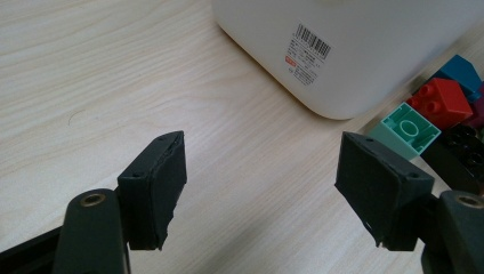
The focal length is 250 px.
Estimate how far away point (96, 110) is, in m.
0.174
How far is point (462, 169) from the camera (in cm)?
16.1
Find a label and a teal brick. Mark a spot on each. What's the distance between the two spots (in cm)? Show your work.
Label: at (308, 49), depth ≈ 14.9 cm
Teal brick: at (404, 131), depth ≈ 16.8 cm
Gap in the image plane ≈ 8.6 cm
Depth gap = 16.8 − 14.9 = 1.9 cm
Distance = √(gap in the image plane² + depth gap²) = √(8.6² + 1.9²) = 8.8 cm
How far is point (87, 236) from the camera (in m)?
0.053
